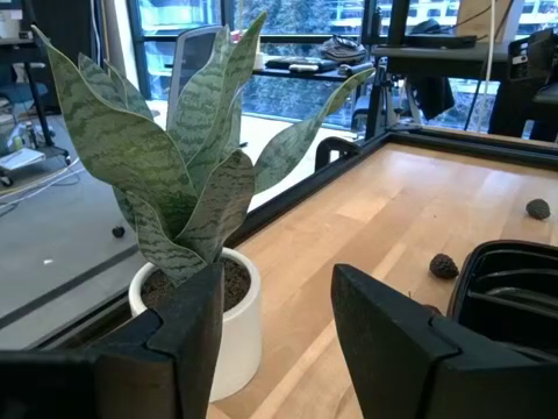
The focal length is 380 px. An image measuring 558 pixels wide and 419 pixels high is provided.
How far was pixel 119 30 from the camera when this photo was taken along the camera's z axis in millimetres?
3537

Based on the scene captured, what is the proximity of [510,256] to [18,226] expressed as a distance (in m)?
2.384

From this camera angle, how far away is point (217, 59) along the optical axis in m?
0.189

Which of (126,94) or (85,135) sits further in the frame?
(126,94)

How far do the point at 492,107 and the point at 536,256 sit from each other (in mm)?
790

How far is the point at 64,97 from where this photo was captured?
145 mm

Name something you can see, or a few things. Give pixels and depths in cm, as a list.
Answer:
- potted plant [190, 221]: 19.8 cm

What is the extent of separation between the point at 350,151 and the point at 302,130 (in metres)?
0.474

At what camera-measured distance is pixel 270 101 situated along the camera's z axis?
3.623 metres

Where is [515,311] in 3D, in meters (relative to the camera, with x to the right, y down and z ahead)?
(0.179, 0.078, 0.301)

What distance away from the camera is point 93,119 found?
0.155 metres

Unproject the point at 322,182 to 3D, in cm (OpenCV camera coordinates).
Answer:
(6.5, -4.2, 58.6)

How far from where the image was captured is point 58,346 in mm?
276

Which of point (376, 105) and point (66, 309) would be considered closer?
point (66, 309)

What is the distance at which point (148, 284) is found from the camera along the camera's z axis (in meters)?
0.262

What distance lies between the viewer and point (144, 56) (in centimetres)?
374.5

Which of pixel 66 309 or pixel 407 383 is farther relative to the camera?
pixel 66 309

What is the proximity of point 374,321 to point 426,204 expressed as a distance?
0.496m
